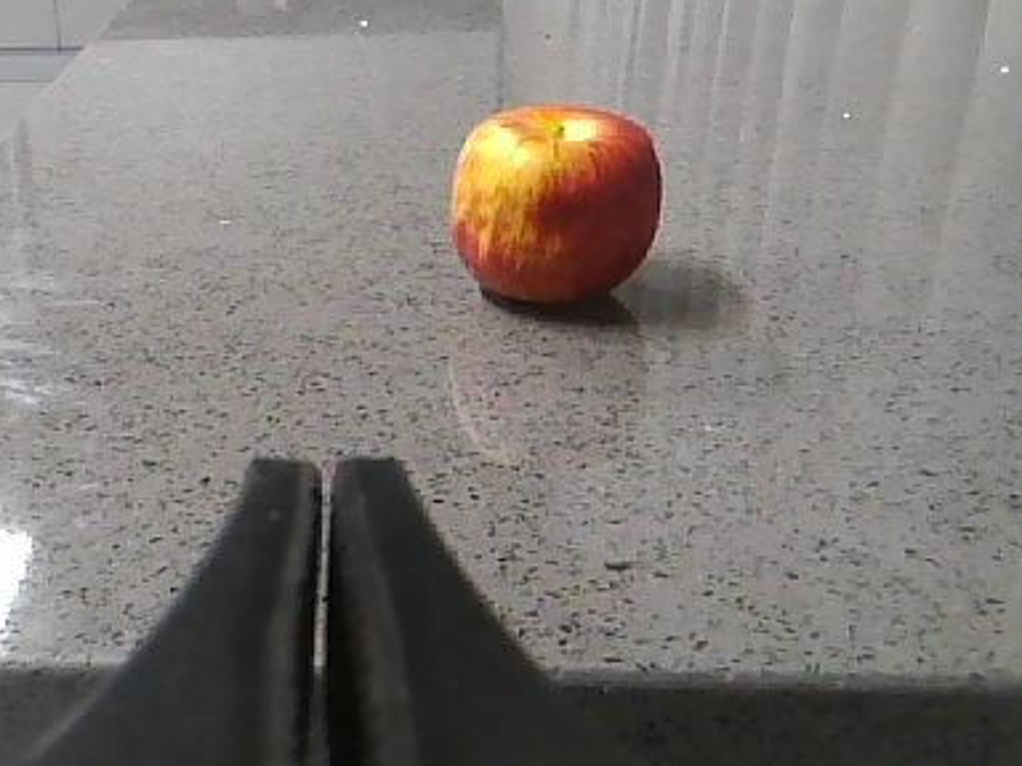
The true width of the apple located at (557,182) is 0.070 m.
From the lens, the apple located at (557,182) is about 0.428 m away.
